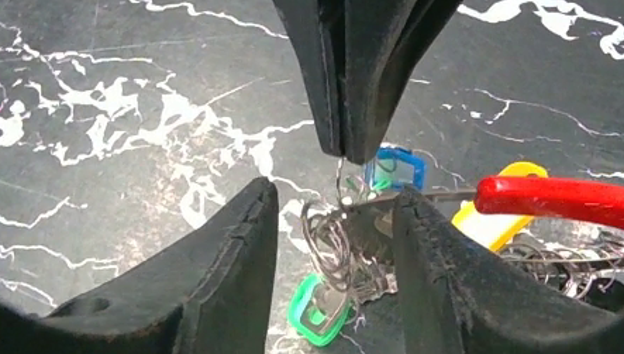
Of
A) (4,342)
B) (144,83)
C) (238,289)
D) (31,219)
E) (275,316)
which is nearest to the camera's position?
(4,342)

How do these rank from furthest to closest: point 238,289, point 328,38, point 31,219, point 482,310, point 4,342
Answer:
1. point 31,219
2. point 328,38
3. point 238,289
4. point 482,310
5. point 4,342

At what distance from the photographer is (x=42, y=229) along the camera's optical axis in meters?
0.283

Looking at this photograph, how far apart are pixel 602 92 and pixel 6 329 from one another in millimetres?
292

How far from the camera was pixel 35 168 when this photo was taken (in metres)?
0.296

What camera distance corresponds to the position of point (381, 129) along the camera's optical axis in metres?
0.153

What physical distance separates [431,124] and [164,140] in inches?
5.01

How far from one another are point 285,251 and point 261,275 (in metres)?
0.151

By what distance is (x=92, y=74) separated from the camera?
0.314 m

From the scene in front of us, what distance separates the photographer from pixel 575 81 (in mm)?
283

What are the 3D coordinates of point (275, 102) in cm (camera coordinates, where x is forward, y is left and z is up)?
(29.6, 1.7, 3.7)

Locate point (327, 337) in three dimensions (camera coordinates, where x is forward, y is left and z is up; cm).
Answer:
(24.5, -0.7, -6.2)

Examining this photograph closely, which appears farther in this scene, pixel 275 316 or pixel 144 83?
pixel 144 83

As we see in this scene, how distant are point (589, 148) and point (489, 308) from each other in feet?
0.737

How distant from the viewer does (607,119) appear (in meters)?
0.273

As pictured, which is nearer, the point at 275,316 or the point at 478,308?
the point at 478,308

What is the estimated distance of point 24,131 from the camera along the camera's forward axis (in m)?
0.305

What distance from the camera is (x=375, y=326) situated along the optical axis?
25.1 centimetres

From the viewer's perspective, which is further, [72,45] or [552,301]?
[72,45]

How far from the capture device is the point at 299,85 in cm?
29.8

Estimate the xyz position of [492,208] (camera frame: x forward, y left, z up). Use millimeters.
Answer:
(164, -49, -8)

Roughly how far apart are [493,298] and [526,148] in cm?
21.1
